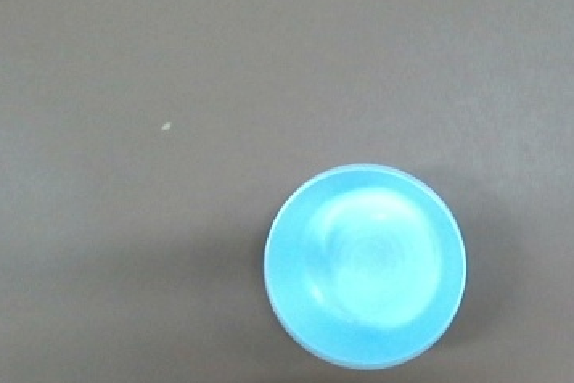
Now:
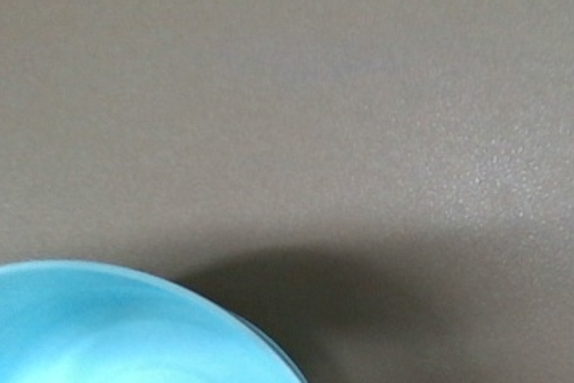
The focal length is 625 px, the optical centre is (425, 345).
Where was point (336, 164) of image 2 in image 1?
[457, 122]
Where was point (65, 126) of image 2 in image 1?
[337, 101]
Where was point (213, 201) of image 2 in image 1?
[401, 137]
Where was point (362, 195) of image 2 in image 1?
[468, 136]
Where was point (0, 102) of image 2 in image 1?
[309, 89]
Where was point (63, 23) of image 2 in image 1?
[339, 54]
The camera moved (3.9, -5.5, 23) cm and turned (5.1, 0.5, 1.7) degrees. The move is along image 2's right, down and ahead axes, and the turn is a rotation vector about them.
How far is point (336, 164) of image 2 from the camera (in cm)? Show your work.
Match in image 1: (457, 122)
Lens distortion: small
Corrected for the turn = (457, 122) rotated by (-5.1, -0.5, -1.7) degrees = (445, 182)
Disparity in x = 445 - 336 = 109 px
Pixels from centre = 445 - 425 = 20 px
Depth = (focal length * move right - pixels from centre * move ahead) / disparity = (625 * 3.9 - 20 * 23) / 109 = (2437.5 - 460) / 109 = 1977.5 / 109 = 18.1 cm
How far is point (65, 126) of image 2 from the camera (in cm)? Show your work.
Match in image 1: (337, 101)
Lens distortion: small
Corrected for the turn = (337, 101) rotated by (-5.1, -0.5, -1.7) degrees = (328, 166)
Disparity in x = 328 - 65 = 263 px
Pixels from centre = 328 - 425 = -97 px
Depth = (focal length * move right - pixels from centre * move ahead) / disparity = (625 * 3.9 - (-97) * 23) / 263 = (2437.5 - (-2231)) / 263 = 4668.5 / 263 = 17.8 cm
